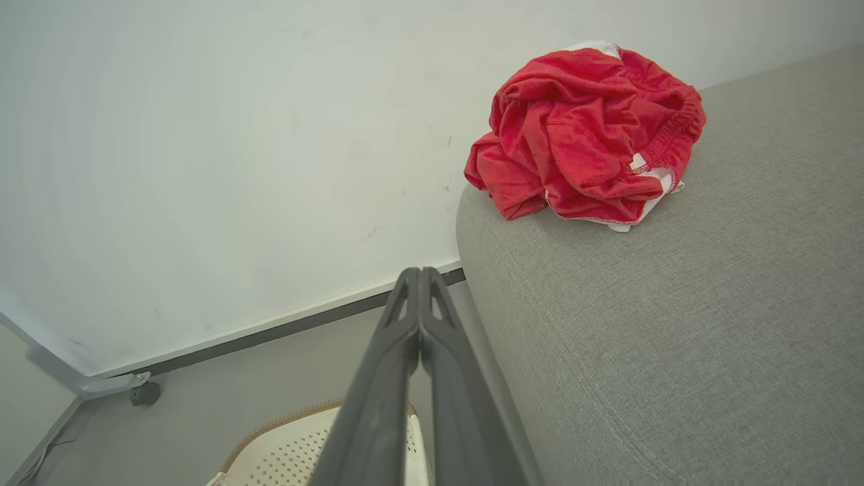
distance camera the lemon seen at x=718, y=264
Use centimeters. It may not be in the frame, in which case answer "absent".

absent

Locate the seat and estimate the distance from the camera (centimeters). It may not be in the frame, in which case answer "absent".

x=675, y=304, 22.9 centimetres

At which pixel can you see the clothing, and how far away, in centimeters? It may not be in the frame, in which case answer "absent".

x=588, y=134, 26.9 centimetres

